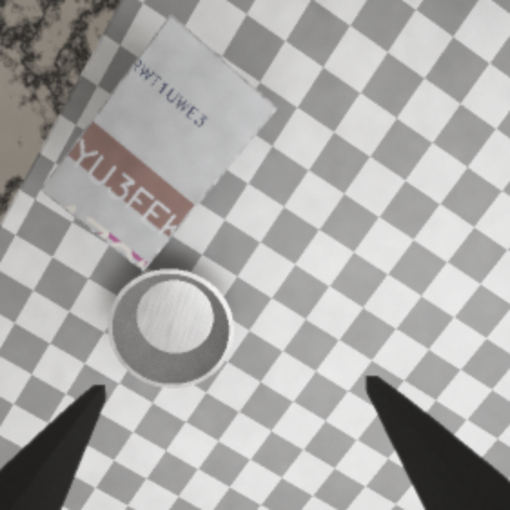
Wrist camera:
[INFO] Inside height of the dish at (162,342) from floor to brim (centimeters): 2.0 cm
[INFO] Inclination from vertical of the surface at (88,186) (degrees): 90 deg
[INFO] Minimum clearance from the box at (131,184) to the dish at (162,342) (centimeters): 2.0 cm
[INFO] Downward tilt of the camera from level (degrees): 77 deg
